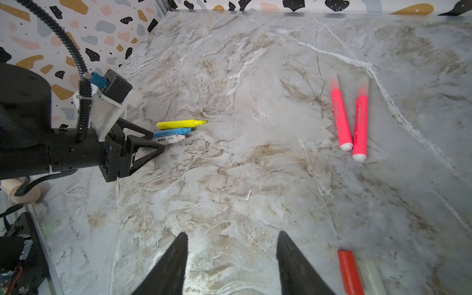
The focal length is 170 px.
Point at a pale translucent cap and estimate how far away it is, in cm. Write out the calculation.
Pixel: (370, 276)
Opposite edges: (361, 280), (379, 275)
Size in pixels = √((379 - 361)² + (280 - 275)²) = 19 px
True size ≈ 1.9 cm
Depth = focal length · true size / size in pixels = 170 · 1.9 / 19 = 17.0 cm
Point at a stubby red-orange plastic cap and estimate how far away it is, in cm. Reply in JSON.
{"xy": [349, 273], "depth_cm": 17.8}
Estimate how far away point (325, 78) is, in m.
0.301
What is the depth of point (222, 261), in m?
0.233
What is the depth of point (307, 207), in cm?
22.7
